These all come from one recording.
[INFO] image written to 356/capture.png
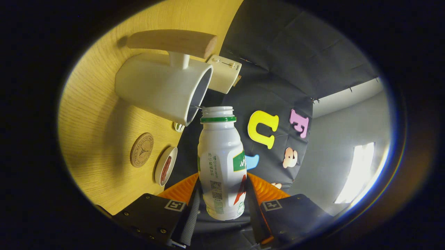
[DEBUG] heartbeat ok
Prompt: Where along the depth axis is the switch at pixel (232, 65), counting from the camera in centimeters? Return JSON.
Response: {"answer_cm": 44.5}

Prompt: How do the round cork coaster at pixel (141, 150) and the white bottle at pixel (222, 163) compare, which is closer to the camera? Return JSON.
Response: {"answer": "white bottle"}

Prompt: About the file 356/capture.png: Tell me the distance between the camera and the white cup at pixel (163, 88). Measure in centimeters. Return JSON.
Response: {"answer_cm": 9.0}

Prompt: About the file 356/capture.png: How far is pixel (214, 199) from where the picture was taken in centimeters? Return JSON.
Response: {"answer_cm": 10.4}

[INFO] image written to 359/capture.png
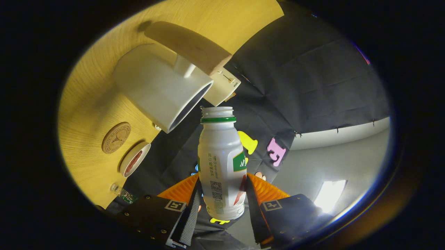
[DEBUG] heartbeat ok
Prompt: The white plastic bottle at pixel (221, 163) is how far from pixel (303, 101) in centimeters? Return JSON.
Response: {"answer_cm": 109.7}

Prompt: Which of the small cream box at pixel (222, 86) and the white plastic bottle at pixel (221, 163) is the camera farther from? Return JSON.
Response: {"answer": "small cream box"}

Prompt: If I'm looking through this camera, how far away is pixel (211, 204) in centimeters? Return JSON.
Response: {"answer_cm": 10.9}

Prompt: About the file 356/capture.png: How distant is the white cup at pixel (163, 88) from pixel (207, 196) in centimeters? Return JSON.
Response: {"answer_cm": 14.1}

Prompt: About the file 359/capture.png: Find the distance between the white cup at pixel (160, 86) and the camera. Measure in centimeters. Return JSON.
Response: {"answer_cm": 8.7}

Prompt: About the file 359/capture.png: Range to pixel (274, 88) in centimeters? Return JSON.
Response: {"answer_cm": 91.0}

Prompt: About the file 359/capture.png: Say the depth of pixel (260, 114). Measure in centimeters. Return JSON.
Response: {"answer_cm": 99.9}

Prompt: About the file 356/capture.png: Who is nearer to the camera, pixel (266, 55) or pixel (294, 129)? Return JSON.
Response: {"answer": "pixel (266, 55)"}

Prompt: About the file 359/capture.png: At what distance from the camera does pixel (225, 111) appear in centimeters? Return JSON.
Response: {"answer_cm": 10.4}

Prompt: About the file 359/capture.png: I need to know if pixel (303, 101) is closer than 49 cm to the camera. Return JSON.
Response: {"answer": false}

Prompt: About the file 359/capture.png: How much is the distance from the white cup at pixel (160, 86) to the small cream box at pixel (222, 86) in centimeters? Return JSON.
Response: {"answer_cm": 45.0}

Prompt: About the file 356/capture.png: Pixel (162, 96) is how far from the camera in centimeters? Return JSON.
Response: {"answer_cm": 9.2}

